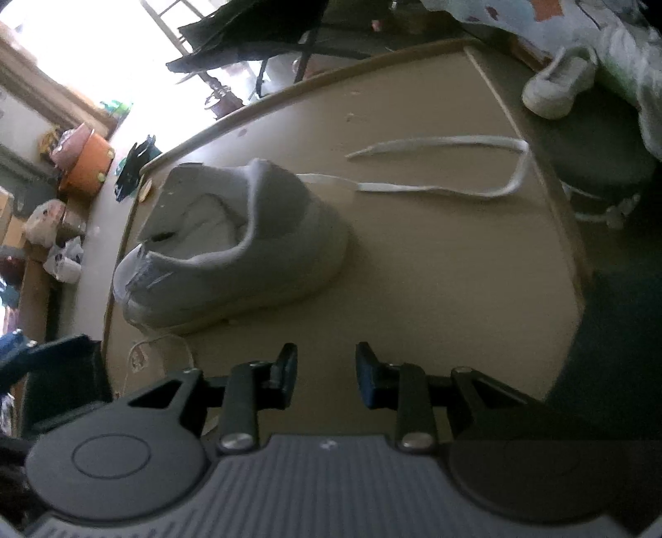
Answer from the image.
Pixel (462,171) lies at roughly 20 cm from the camera.
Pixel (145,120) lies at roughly 187 cm from the camera.
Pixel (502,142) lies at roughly 19 cm from the camera.
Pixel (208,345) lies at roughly 23 cm from the camera.
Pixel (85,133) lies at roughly 158 cm from the camera.
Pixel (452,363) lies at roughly 16 cm from the camera.
